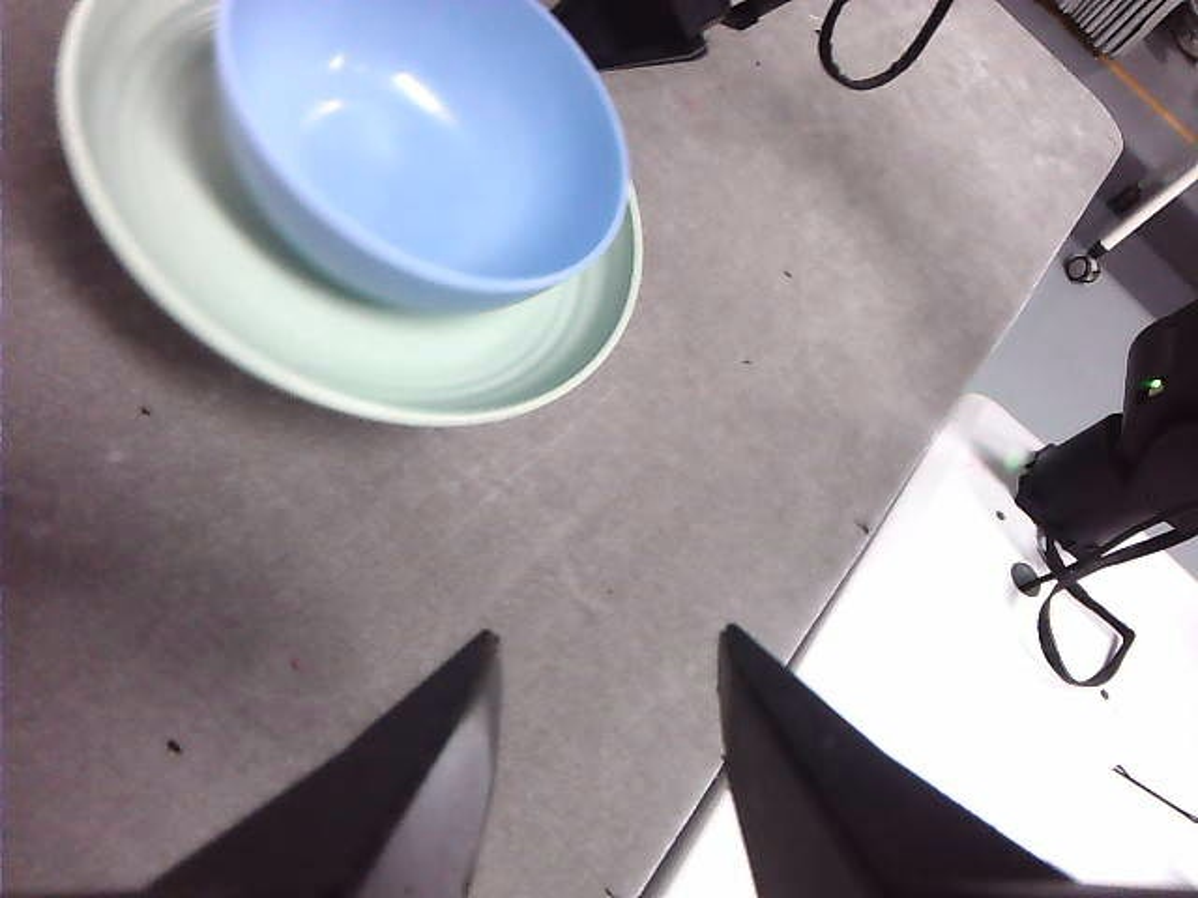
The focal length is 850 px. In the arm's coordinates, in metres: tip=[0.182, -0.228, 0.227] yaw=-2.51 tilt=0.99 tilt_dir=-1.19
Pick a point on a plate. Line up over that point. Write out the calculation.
Plate: pixel (377, 358)
Spot straight below the gripper: (399, 859)
Error right in the image ≈ -0.038 m
Error up in the image ≈ 0.180 m
Image right, in the arm's axes = (cos(yaw), sin(yaw)) = (cos(-2.51), sin(-2.51)) = (-0.807, -0.590)
Image up, in the arm's axes = (-sin(yaw), cos(yaw)) = (0.590, -0.807)
Move = error right * image right + error up * image up = -0.038 * (-0.807, -0.590) + 0.180 * (0.590, -0.807) = (0.137, -0.123) m
Target = tip + move = (0.182, -0.228) + (0.137, -0.123) = (0.319, -0.351) m
Distance to move = sqrt(0.137^2 + (-0.123)^2) = 0.184 m
Lined up before moving (within 0.02 m)? 0.184 >= 0.02, so no
